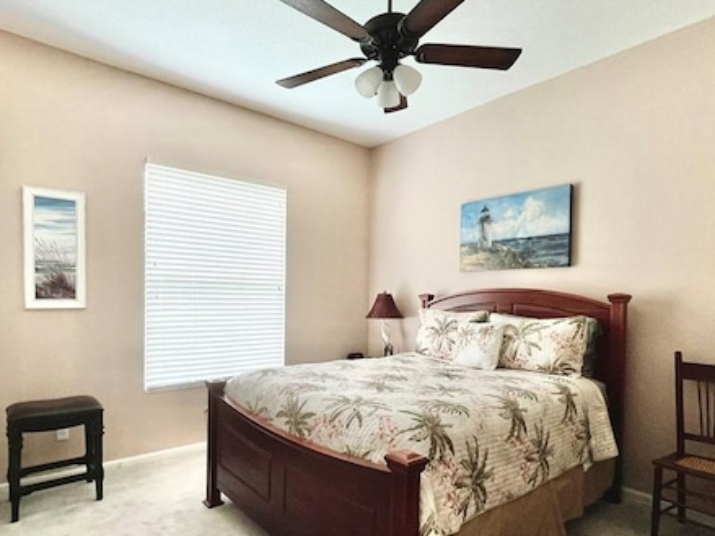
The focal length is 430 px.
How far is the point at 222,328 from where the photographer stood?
3741mm

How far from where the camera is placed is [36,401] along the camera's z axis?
2575 millimetres

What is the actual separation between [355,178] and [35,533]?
4.13 m

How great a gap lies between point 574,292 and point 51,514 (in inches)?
150

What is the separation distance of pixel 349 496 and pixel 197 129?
3.18 meters

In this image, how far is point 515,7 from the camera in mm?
2751

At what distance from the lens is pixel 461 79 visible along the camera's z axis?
356 cm

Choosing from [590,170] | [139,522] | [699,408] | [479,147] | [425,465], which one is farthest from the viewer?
[479,147]

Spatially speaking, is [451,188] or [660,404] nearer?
[660,404]

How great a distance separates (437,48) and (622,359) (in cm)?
228

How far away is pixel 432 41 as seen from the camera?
10.2 feet

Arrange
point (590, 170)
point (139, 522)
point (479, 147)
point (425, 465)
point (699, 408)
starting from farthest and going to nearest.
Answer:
point (479, 147), point (590, 170), point (699, 408), point (139, 522), point (425, 465)

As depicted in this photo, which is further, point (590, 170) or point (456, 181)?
point (456, 181)

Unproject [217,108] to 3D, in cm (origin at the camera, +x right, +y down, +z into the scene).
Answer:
(-124, -137, 381)

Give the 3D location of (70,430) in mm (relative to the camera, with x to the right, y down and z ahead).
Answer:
(-2046, 1161, 2811)

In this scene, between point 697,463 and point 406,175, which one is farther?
point 406,175

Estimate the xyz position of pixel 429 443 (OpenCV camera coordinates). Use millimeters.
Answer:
(263, 668, 1614)

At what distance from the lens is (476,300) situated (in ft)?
12.7

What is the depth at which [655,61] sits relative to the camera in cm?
315

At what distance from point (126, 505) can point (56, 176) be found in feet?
7.44

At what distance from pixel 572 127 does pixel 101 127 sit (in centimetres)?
349

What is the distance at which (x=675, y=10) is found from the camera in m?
2.87

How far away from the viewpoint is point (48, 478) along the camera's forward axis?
8.78ft
